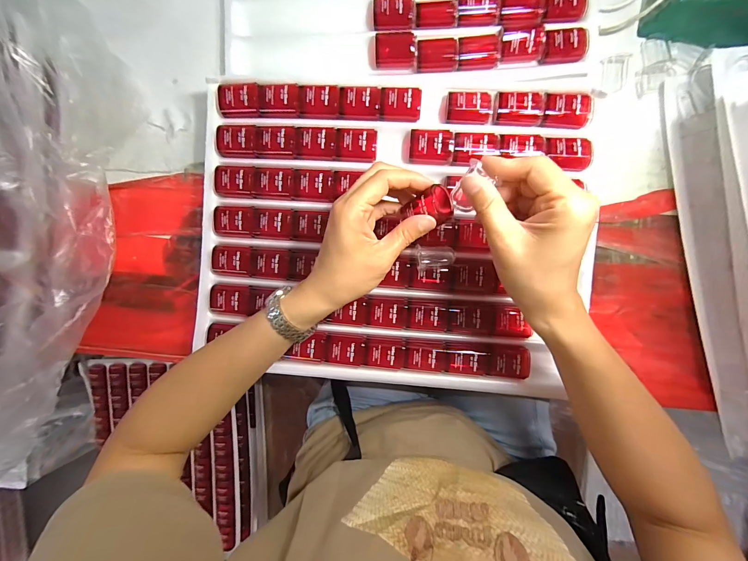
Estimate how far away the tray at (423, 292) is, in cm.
32.2
